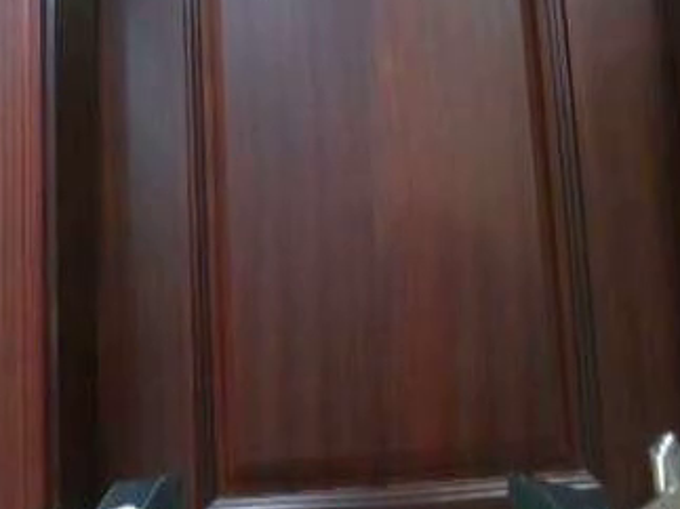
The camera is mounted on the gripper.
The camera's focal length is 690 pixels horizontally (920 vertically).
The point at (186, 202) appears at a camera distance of 0.827 m.
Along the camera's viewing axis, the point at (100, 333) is 0.818 m out.
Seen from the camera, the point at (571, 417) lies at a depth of 0.752 m.
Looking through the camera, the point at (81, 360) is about 0.776 m away.
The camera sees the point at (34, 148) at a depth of 0.764 m.
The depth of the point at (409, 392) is 0.778 m.
